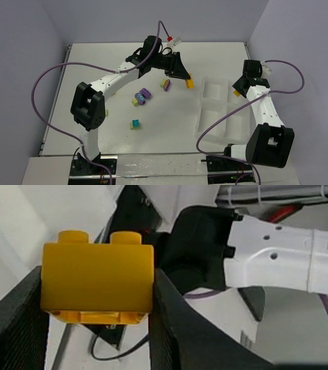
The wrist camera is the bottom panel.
**Question:** Is the orange-yellow lego seen at column 97, row 276 more than 1 centimetre wide, edge to edge? Return a boolean.
**Answer:** True

**Question:** Give the depth of the orange-yellow lego seen at column 97, row 276 relative to the camera.
**Answer:** About 12.1 centimetres.

